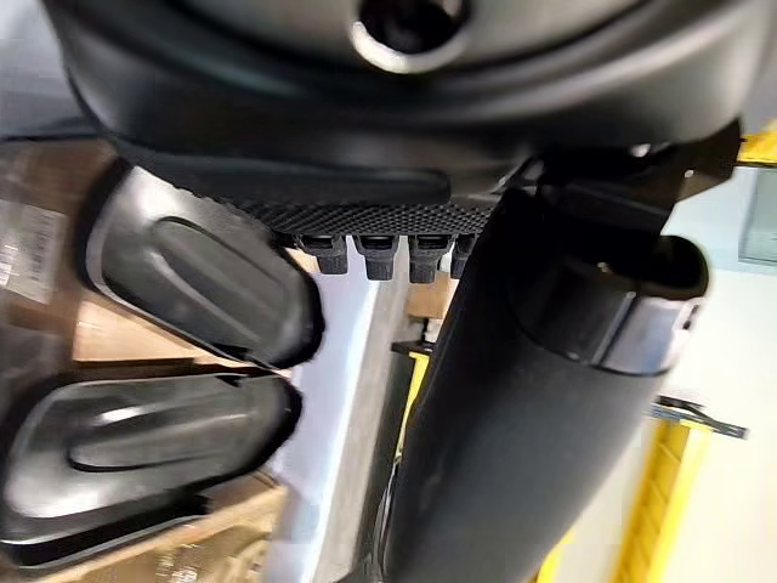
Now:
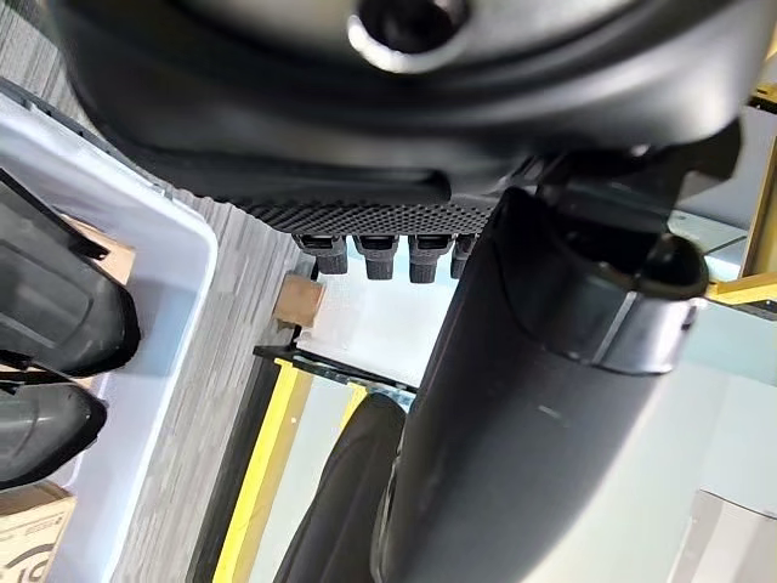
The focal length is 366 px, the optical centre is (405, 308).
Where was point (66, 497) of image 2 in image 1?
[275, 486]
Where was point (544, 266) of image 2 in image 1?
on the gripper
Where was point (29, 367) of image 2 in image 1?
[247, 361]
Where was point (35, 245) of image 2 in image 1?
[241, 240]
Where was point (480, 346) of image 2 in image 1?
on the gripper
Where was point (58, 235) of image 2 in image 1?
[258, 228]
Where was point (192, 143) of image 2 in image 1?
on the gripper
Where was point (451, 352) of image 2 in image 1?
on the gripper
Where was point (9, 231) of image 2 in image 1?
[220, 226]
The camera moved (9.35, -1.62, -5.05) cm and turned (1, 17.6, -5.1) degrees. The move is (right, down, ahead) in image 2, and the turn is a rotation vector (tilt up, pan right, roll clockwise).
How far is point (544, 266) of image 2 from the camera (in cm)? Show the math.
In image 1: it moves with the camera, so can't triangulate
Depth by eye ≈ 5.5 cm
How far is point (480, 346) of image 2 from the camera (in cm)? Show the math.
In image 1: it moves with the camera, so can't triangulate
Depth by eye ≈ 6.3 cm
